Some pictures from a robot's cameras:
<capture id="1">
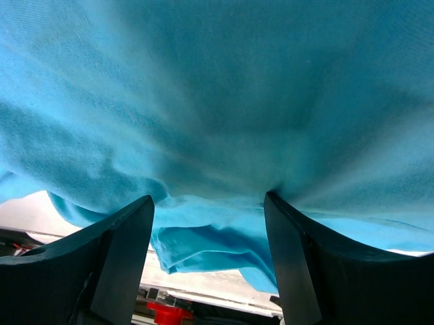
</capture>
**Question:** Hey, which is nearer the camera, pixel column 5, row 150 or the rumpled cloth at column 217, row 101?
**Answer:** Out of pixel column 5, row 150 and the rumpled cloth at column 217, row 101, closest to the camera is the rumpled cloth at column 217, row 101.

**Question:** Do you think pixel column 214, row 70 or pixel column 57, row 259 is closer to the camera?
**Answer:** Of pixel column 214, row 70 and pixel column 57, row 259, the camera is closer to pixel column 57, row 259.

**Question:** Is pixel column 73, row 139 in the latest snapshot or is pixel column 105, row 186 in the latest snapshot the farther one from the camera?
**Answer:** For pixel column 73, row 139 in the latest snapshot versus pixel column 105, row 186 in the latest snapshot, the deeper object is pixel column 105, row 186 in the latest snapshot.

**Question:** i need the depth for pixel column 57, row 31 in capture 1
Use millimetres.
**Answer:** In camera coordinates, pixel column 57, row 31 in capture 1 has a depth of 80 mm.

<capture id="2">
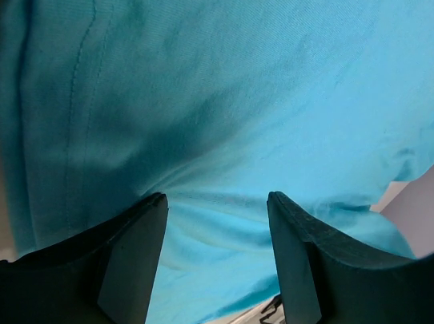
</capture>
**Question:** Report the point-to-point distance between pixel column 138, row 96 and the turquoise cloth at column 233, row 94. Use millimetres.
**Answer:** The Euclidean distance from pixel column 138, row 96 to the turquoise cloth at column 233, row 94 measures 43 mm.

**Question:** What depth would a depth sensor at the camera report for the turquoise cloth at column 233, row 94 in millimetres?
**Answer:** The camera sees the turquoise cloth at column 233, row 94 at a depth of 137 mm.

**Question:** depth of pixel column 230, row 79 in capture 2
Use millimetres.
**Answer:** The camera sees pixel column 230, row 79 in capture 2 at a depth of 131 mm.

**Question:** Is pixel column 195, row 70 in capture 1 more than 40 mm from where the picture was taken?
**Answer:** yes

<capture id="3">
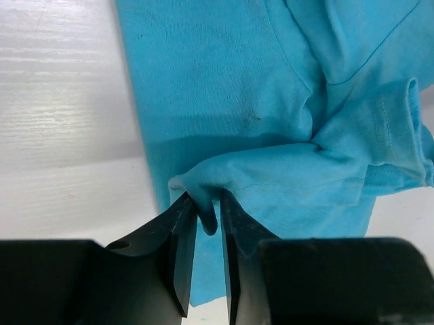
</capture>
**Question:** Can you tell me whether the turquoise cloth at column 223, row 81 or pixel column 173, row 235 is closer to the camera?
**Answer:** Between the turquoise cloth at column 223, row 81 and pixel column 173, row 235, the one more in the foreground is pixel column 173, row 235.

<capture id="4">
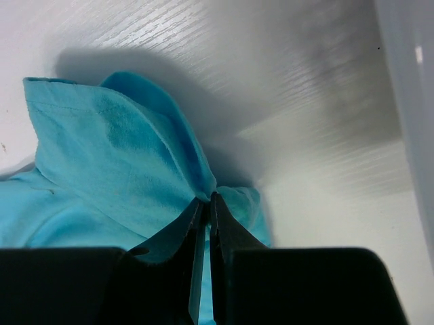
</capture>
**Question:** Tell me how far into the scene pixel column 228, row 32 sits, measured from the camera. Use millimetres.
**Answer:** The z-distance from the camera to pixel column 228, row 32 is 128 mm.

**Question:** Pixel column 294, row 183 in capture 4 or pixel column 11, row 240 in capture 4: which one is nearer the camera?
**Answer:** In the comparison between pixel column 294, row 183 in capture 4 and pixel column 11, row 240 in capture 4, the closer to the camera is pixel column 294, row 183 in capture 4.

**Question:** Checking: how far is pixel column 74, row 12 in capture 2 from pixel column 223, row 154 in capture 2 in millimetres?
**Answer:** Pixel column 74, row 12 in capture 2 and pixel column 223, row 154 in capture 2 sit about 94 mm from each other.

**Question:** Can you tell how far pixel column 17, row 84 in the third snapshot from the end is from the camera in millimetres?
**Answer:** Relative to the camera, pixel column 17, row 84 in the third snapshot from the end sits at a depth of 91 mm.

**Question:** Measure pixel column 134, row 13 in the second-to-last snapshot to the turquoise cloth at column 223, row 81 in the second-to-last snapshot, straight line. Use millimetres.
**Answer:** The distance of pixel column 134, row 13 in the second-to-last snapshot from the turquoise cloth at column 223, row 81 in the second-to-last snapshot is about 56 mm.

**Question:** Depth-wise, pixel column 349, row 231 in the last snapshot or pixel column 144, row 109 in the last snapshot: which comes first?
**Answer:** Of pixel column 349, row 231 in the last snapshot and pixel column 144, row 109 in the last snapshot, nearest the camera position is pixel column 144, row 109 in the last snapshot.

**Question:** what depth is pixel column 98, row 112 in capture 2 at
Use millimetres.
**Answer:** From where the picture was taken, pixel column 98, row 112 in capture 2 is about 110 mm away.

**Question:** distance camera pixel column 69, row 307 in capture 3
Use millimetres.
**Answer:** Pixel column 69, row 307 in capture 3 is at a depth of 30 mm.

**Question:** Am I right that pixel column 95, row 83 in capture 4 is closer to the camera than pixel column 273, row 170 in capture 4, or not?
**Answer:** yes

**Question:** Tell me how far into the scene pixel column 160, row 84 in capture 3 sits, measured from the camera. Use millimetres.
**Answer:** The estimated depth of pixel column 160, row 84 in capture 3 from the camera is 142 mm.

